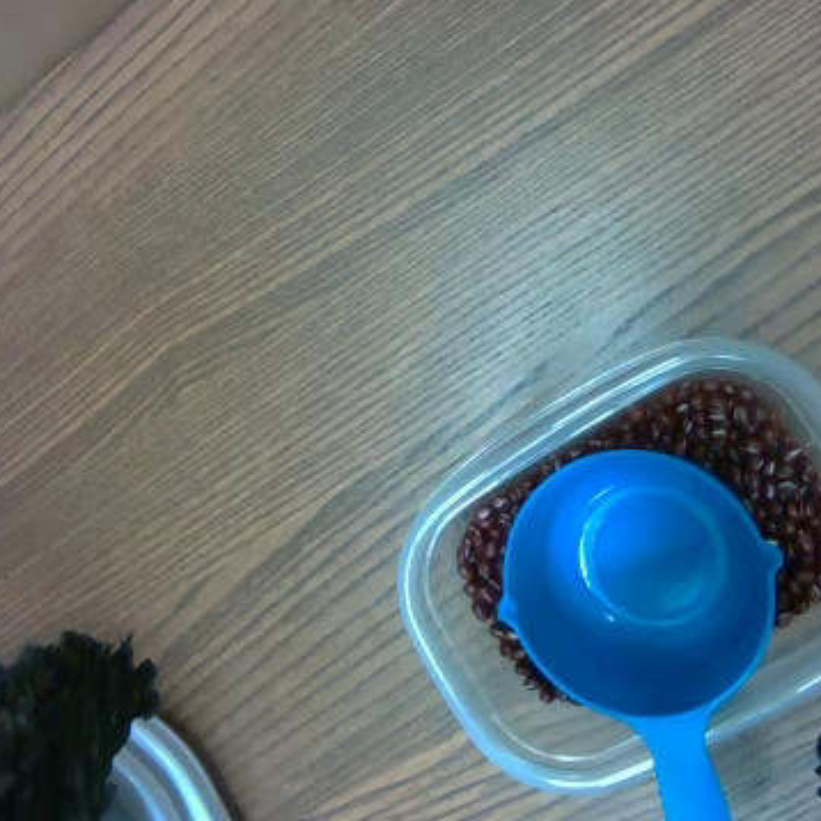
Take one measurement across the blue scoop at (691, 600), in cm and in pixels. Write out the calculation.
True span ≈ 8.0 cm
Edge pixels: (577, 701), (761, 539)
Apparent span = √((761 − 577)² + (701 − 539)²) = 245 px
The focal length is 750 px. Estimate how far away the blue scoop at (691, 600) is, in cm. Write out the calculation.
Depth = focal length × true span / apparent span = 750 × 8.0 / 245 = 24.5 cm
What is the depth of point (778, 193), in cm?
29.9
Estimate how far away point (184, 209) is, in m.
0.351
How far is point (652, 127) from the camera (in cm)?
30.9
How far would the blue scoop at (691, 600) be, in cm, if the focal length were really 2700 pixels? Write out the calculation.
Depth = focal length × true span / apparent span = 2700 × 8.0 / 245 = 88.2 cm
